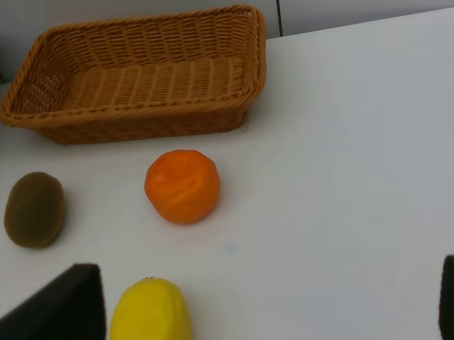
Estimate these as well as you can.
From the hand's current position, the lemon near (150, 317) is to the left.
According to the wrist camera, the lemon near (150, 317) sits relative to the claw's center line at 16.5 cm down.
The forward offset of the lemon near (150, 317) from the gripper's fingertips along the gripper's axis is 18.2 cm.
